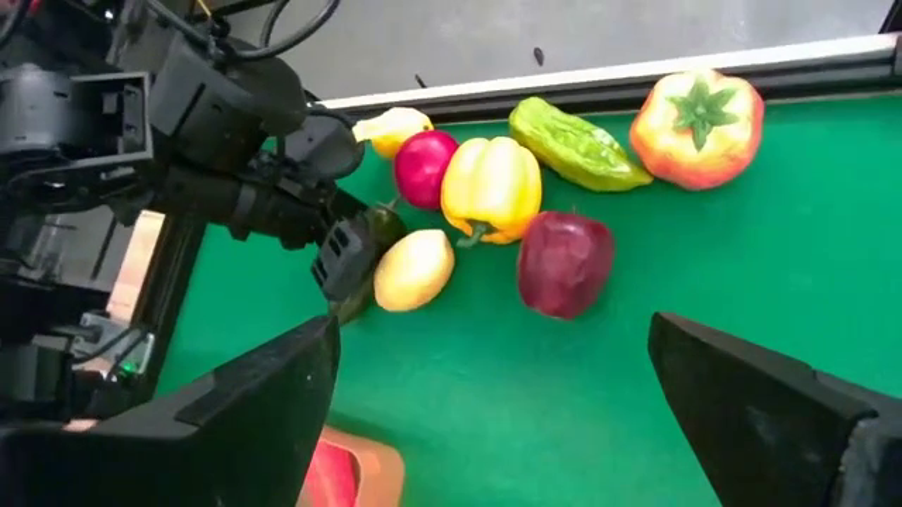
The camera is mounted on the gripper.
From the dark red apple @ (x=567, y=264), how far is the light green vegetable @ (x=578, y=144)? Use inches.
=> 3.9
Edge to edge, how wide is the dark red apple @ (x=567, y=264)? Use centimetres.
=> 6.4
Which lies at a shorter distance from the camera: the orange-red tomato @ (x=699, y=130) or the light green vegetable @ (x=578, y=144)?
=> orange-red tomato
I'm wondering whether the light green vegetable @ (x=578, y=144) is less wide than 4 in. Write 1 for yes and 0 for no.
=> 1
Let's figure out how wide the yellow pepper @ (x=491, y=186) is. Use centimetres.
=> 7.9
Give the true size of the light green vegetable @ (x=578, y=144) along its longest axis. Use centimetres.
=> 12.6
